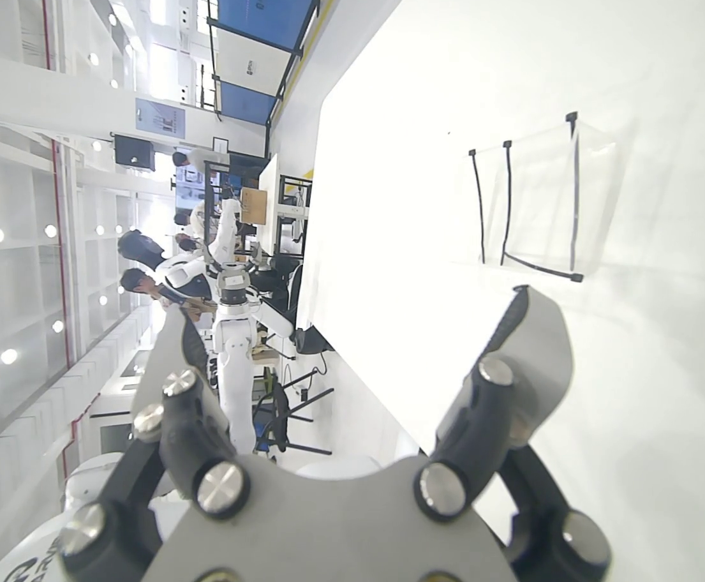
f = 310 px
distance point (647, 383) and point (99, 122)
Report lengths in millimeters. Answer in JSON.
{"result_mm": 6006}

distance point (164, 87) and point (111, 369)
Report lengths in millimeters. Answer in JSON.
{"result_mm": 4765}

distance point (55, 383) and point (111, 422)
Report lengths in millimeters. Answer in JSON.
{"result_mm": 1271}

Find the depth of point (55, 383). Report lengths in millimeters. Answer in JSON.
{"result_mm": 3827}

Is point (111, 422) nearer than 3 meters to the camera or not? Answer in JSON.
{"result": false}

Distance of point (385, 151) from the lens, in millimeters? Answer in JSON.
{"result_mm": 449}

